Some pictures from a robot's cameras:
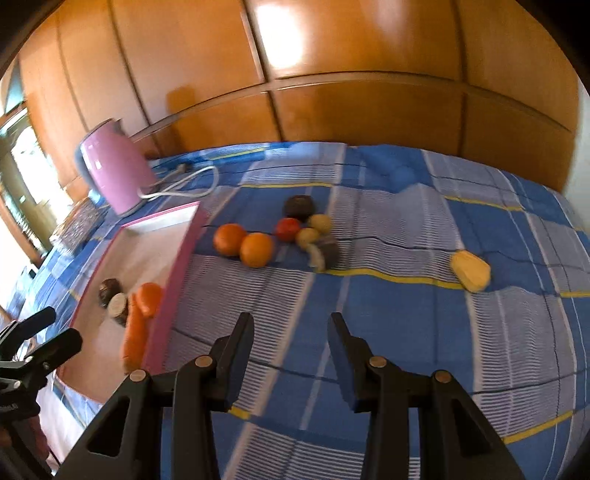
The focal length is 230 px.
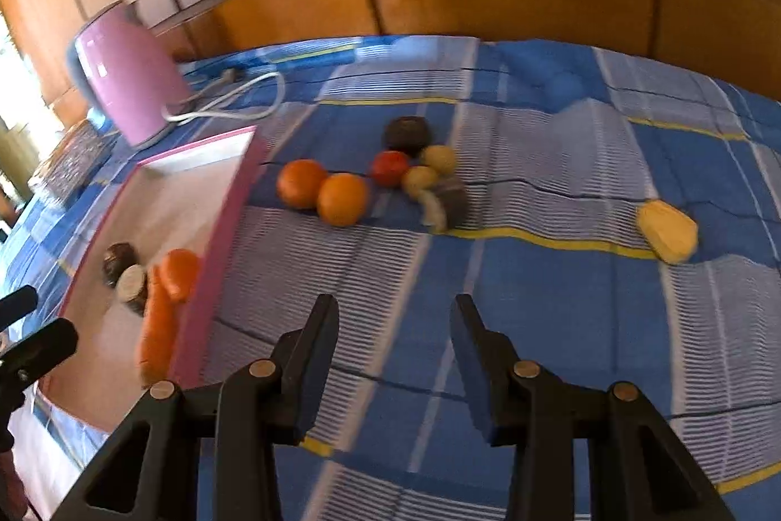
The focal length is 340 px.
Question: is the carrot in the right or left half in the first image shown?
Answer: left

